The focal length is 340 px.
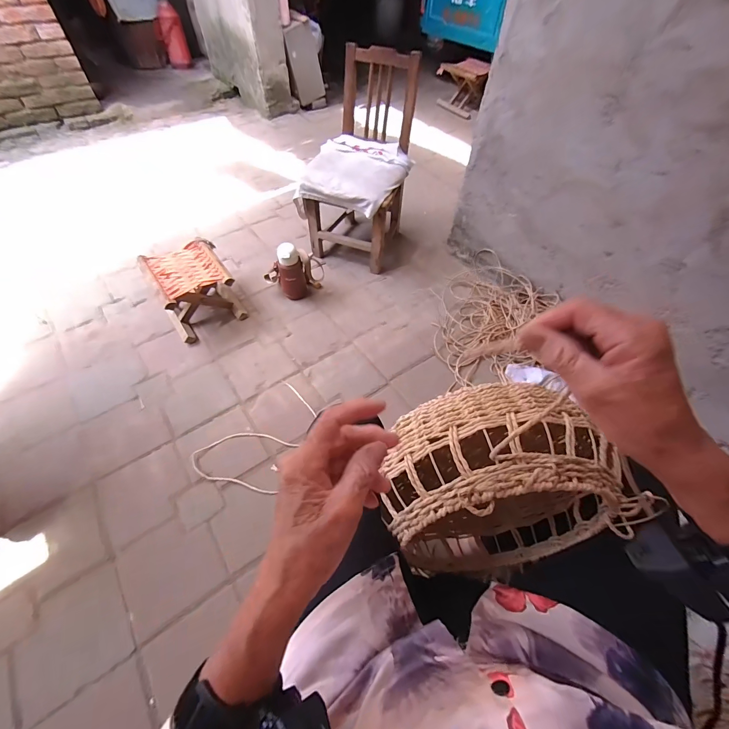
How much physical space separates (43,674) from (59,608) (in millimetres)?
108

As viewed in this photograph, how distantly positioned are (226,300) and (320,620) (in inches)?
44.31

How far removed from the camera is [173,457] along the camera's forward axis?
38.13 inches

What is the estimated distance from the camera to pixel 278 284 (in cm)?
128.5

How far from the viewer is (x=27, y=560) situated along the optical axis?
783 mm

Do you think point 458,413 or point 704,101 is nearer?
point 458,413

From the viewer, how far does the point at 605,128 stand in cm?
87.0

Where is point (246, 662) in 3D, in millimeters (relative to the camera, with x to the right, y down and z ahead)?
(-70, 178, 204)

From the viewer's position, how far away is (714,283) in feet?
2.857

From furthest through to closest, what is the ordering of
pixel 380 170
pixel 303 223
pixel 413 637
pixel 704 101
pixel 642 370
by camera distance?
1. pixel 303 223
2. pixel 380 170
3. pixel 704 101
4. pixel 413 637
5. pixel 642 370

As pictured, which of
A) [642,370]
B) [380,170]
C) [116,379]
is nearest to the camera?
[642,370]

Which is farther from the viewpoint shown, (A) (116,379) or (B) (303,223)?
(B) (303,223)

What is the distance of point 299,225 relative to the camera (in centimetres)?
160.2

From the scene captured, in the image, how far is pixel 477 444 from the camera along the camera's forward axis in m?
0.346

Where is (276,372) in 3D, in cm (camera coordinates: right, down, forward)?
(-28.7, 2.7, 111.2)

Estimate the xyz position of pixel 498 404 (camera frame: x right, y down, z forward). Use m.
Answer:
(0.144, 0.043, 0.368)

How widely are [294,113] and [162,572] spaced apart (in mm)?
2677

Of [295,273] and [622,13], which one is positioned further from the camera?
[295,273]

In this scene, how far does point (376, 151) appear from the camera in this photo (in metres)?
1.274

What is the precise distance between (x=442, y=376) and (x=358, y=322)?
354 millimetres

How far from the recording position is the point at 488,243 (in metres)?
1.329

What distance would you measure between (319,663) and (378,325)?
101.3cm

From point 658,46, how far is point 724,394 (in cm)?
90.4
